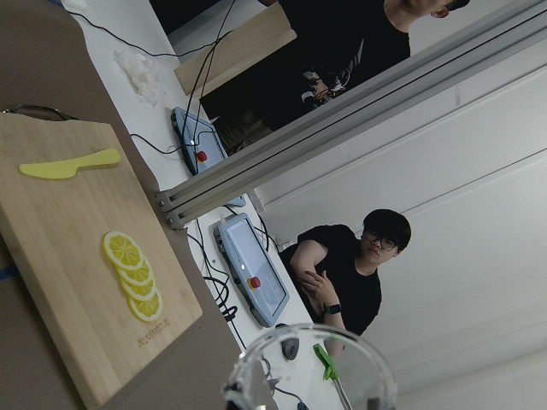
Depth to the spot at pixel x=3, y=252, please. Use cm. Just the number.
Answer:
38.5
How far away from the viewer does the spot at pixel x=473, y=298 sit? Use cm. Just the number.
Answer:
243.2
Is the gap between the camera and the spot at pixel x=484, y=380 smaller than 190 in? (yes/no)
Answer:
yes
